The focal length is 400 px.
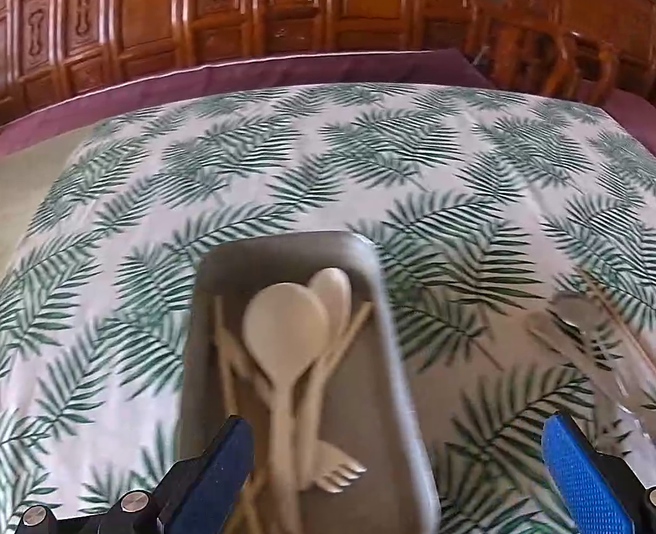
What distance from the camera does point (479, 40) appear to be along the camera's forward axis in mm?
1034

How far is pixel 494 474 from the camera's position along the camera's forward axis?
0.204 m

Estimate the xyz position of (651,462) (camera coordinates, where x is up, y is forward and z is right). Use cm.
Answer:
(-13.7, 18.8, 22.7)

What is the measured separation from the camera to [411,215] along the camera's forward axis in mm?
372

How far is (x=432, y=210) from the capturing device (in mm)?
377

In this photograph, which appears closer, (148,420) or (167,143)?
(148,420)

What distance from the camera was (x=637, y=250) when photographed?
1.118 feet

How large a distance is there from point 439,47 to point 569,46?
0.569 m

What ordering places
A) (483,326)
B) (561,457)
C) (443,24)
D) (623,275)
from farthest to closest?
(443,24) → (623,275) → (483,326) → (561,457)

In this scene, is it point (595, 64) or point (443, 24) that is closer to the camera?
point (595, 64)

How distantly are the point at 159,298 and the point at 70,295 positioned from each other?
0.104m

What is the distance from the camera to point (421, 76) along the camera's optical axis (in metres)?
0.944

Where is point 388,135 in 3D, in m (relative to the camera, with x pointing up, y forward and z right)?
(0.169, 0.486, 0.072)

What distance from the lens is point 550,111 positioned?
1.913 feet

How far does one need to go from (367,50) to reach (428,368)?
1148mm

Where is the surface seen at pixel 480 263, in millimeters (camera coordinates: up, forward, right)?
(5, 328, 131)

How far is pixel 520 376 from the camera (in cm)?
25.0

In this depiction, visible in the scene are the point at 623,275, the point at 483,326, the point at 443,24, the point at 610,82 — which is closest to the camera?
the point at 483,326

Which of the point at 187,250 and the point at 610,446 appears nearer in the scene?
the point at 610,446

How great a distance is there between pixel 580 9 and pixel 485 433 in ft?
4.962

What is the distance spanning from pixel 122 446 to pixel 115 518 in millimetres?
195

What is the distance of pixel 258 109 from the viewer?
1.795ft

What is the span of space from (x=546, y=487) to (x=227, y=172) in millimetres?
422
